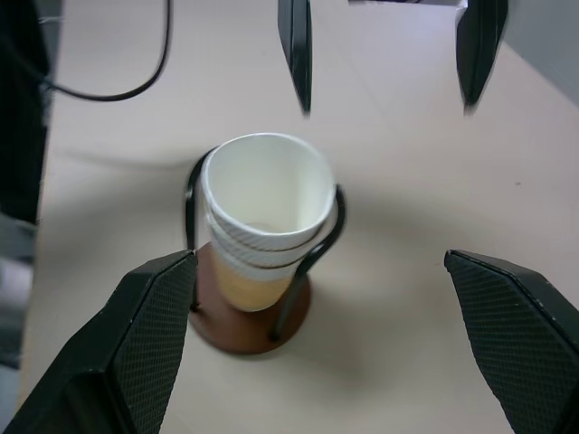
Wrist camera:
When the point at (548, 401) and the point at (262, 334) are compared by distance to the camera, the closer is the point at (548, 401).
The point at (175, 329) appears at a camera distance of 8.4 centimeters.
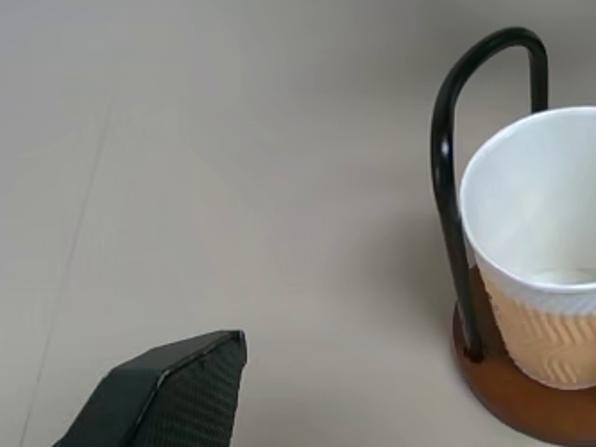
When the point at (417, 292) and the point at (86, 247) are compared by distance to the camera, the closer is the point at (417, 292).
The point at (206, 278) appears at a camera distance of 34.7 centimeters.
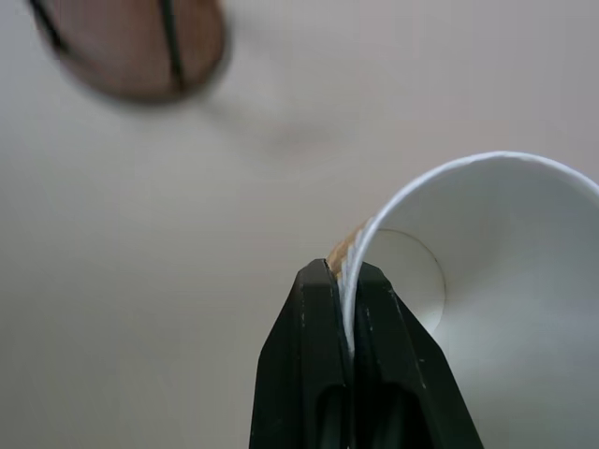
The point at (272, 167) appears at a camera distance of 23.1 centimeters.
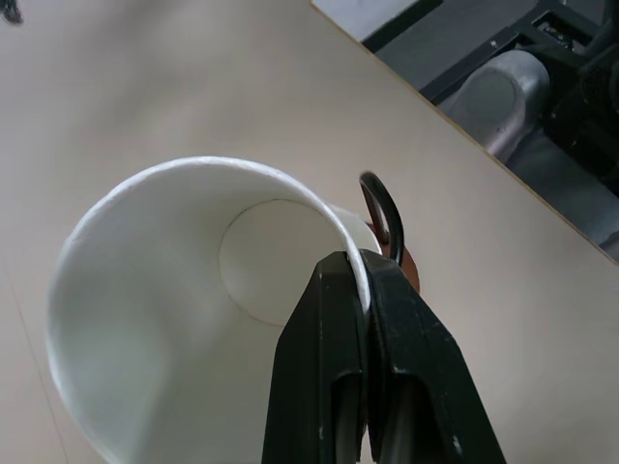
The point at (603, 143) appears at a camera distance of 39.1 centimeters.
